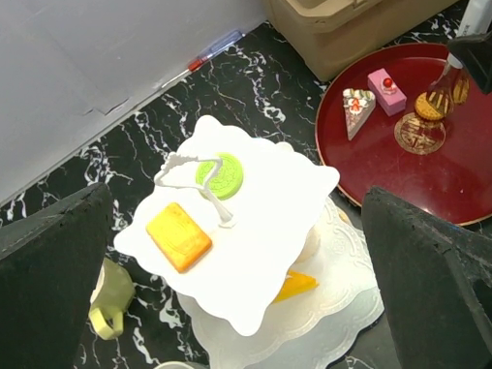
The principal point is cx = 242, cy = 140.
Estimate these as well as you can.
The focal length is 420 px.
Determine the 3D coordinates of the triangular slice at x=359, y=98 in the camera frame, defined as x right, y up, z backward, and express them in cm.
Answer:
(17.6, 6.3, -62.7)
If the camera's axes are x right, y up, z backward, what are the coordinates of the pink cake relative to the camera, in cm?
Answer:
(21.9, 6.4, -61.8)
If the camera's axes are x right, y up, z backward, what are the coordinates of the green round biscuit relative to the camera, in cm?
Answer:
(-1.5, -3.8, -36.7)
